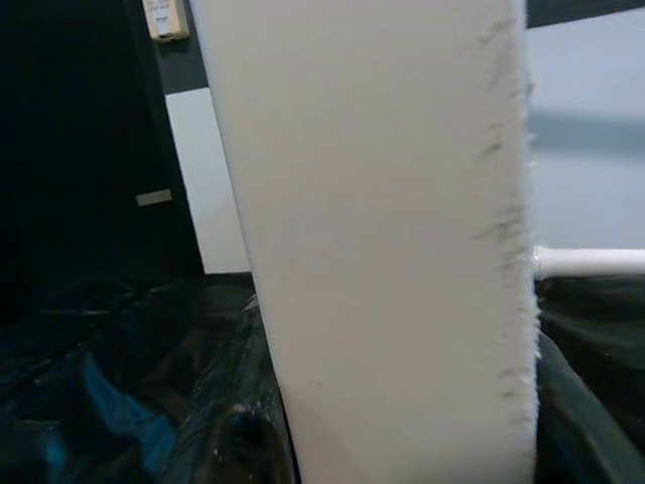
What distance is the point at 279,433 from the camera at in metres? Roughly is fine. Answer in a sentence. From the lens, the point at 279,433 is about 0.06 metres away.
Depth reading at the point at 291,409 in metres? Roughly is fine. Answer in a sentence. The point at 291,409 sits 0.06 metres from the camera.
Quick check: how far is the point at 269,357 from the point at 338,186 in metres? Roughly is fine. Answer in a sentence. Taking depth into account, the point at 269,357 and the point at 338,186 are 0.03 metres apart.
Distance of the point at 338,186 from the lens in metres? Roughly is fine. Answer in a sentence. In camera coordinates, the point at 338,186 has a depth of 0.06 metres.
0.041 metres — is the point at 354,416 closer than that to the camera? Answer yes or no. no
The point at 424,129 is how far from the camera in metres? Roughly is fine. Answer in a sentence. The camera depth at the point at 424,129 is 0.05 metres.
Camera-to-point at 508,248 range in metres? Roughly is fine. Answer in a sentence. The point at 508,248 appears at a camera distance of 0.05 metres.
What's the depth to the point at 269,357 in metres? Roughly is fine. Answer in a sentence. The point at 269,357 is at a depth of 0.07 metres.
